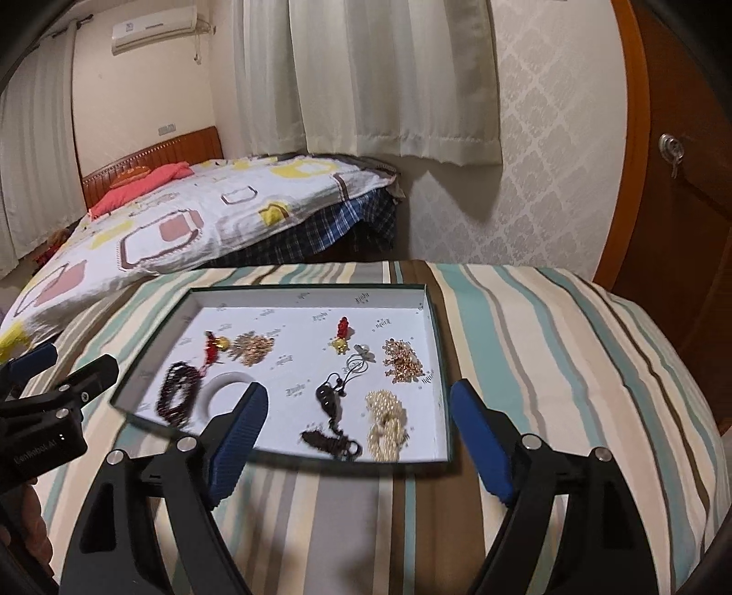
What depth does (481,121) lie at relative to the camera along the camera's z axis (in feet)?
1.75

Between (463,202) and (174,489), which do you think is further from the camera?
(463,202)

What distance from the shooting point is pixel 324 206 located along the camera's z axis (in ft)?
2.58

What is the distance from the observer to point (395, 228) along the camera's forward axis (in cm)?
103.7

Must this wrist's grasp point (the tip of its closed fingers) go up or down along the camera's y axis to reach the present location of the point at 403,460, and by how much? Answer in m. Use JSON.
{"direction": "down", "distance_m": 0.077}

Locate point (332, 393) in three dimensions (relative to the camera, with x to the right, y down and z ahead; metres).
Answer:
(-0.022, 0.069, 0.237)

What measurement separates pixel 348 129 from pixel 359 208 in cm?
32.7

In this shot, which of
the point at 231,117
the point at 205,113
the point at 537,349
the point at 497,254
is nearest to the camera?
the point at 537,349

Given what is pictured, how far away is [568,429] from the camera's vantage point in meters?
0.19

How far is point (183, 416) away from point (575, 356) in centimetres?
43.2

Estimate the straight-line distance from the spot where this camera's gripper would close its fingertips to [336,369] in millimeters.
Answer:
145

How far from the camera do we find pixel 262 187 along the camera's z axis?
2.591 ft

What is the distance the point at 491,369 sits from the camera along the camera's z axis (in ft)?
0.84

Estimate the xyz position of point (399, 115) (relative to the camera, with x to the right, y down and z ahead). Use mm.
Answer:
(132, -619, 709)

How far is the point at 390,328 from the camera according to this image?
0.31 meters

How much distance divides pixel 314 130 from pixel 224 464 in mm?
1230

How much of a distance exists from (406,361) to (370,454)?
0.342 feet

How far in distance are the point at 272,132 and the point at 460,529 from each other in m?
1.48

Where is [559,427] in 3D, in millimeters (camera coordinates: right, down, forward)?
(186, 104, 192)

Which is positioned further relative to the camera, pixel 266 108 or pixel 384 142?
pixel 266 108

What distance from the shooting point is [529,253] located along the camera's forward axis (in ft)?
2.23

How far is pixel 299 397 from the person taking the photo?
24.7 centimetres

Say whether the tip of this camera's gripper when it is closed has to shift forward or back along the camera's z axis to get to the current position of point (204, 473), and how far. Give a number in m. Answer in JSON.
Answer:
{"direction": "back", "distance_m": 0.067}

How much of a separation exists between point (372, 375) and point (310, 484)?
0.12 metres

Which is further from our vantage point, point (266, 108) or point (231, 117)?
point (231, 117)

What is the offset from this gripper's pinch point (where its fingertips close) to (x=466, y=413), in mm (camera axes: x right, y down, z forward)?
(41, 1, -33)

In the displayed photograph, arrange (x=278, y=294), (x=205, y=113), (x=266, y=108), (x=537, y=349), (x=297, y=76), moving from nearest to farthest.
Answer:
(x=537, y=349)
(x=278, y=294)
(x=297, y=76)
(x=266, y=108)
(x=205, y=113)
